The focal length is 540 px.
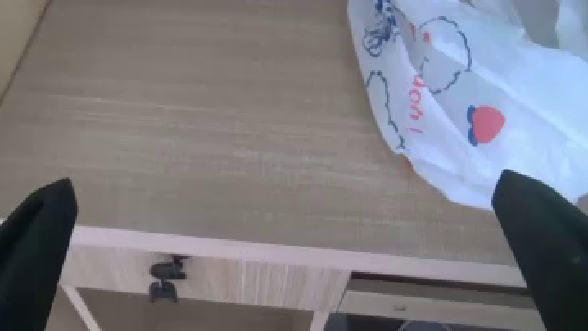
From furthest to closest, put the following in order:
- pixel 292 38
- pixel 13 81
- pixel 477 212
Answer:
pixel 292 38
pixel 13 81
pixel 477 212

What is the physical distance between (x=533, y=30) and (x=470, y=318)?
0.899 ft

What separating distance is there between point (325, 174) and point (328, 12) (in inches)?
8.16

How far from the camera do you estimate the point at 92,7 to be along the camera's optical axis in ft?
1.772

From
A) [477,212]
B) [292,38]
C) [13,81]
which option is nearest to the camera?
[477,212]

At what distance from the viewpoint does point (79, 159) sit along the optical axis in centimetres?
41.8

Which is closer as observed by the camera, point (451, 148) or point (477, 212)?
point (451, 148)

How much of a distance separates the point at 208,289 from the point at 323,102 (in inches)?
7.60

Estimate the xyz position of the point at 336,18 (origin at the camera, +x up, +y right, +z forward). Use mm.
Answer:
(143, 40, 558)

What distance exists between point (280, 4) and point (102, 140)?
0.241 m

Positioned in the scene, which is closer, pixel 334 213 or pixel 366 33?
pixel 334 213

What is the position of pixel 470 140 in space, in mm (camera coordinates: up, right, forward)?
(16, 117, 382)

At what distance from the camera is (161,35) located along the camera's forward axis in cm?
52.2

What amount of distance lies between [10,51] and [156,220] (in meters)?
0.218

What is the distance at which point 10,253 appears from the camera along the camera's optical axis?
0.094 metres

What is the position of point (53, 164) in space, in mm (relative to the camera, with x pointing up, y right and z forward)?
(1, -191, 413)

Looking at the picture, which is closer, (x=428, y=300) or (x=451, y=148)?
(x=451, y=148)

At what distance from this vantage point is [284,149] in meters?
0.445

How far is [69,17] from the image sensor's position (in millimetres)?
526

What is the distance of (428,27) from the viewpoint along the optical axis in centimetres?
41.1

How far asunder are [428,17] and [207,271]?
25.8 centimetres

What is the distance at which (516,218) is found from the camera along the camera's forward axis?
125 mm

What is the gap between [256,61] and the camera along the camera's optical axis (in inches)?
20.06
